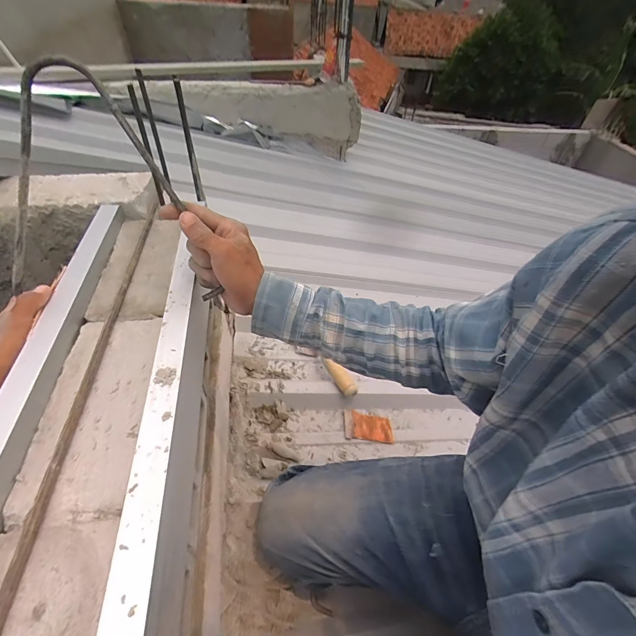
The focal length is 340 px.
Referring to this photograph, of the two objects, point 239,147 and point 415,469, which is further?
point 239,147

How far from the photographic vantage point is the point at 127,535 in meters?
0.222

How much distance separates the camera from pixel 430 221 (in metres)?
1.628

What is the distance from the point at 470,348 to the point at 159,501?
271 millimetres

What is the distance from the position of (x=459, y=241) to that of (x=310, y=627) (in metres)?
1.547

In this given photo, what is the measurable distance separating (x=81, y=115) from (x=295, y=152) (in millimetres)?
907

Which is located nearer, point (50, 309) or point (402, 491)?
point (50, 309)

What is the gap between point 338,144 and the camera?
1.808 metres

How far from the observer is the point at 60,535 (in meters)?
0.248

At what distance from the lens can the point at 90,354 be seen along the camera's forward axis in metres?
0.350

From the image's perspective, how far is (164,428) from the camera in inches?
10.62

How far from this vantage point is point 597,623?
0.198 meters

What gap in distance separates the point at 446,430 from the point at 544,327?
26.45 inches

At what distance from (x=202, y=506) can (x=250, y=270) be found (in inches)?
12.48

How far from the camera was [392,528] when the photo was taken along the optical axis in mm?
438

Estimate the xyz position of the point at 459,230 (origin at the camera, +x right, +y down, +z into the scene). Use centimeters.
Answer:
(69.5, -42.6, 167.9)

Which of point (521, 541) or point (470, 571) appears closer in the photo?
point (521, 541)

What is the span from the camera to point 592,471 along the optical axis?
0.210 meters

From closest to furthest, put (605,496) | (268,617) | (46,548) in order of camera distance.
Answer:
(605,496)
(46,548)
(268,617)

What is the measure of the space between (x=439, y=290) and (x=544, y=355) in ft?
3.443

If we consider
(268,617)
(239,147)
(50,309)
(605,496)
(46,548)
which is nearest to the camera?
(605,496)

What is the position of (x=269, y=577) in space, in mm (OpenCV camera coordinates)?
(-76, 410, 541)

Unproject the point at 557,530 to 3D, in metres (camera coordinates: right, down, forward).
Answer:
(0.163, 0.144, 0.233)
